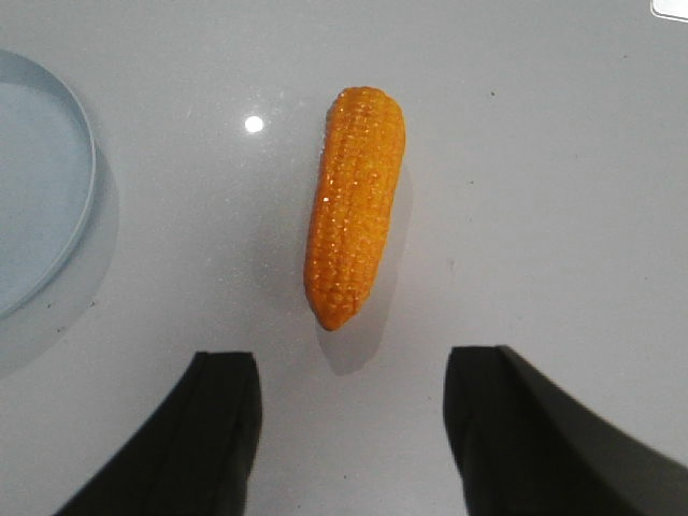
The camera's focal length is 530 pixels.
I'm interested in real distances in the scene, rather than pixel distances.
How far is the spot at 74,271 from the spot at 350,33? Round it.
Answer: ~23 centimetres.
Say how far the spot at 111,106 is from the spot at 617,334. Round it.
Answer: ~33 centimetres.
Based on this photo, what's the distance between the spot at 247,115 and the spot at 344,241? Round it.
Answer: ~12 centimetres.
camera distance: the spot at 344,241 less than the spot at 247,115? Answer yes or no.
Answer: Yes.
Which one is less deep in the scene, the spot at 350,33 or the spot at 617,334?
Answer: The spot at 617,334.
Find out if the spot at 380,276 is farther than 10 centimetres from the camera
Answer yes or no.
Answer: Yes.
